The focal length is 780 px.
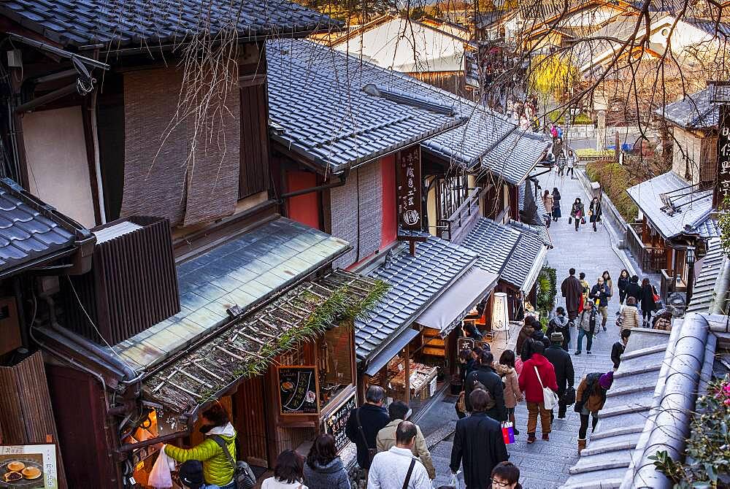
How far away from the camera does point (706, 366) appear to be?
568 cm

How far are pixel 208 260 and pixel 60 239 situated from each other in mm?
3876

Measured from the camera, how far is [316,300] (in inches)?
431

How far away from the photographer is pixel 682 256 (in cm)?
2922

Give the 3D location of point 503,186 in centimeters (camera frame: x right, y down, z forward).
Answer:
(451, -189, 2559)

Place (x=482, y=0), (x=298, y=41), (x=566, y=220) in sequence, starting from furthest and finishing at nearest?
(x=566, y=220) > (x=298, y=41) > (x=482, y=0)

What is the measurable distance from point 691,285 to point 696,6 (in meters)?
18.1

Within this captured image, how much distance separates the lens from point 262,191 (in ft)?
40.4

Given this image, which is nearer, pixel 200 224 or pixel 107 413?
pixel 107 413

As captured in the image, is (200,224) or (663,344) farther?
(200,224)

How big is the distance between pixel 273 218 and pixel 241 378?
430 cm

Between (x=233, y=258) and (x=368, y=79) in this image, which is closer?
(x=233, y=258)

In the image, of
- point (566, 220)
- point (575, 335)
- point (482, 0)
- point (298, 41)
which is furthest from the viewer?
point (566, 220)

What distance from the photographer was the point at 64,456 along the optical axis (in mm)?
7891

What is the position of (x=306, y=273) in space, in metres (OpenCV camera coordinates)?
(-0.85, 0.42, 11.30)

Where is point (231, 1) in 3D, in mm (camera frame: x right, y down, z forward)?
(-1191, -2176, 7012)

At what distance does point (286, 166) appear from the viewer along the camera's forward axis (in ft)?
41.6

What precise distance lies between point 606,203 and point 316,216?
34.3 metres

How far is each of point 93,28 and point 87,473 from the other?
4.48m

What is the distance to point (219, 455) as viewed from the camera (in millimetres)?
8602

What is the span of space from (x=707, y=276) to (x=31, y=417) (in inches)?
454

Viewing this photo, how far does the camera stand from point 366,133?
1419 cm

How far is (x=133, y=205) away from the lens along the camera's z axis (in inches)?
364
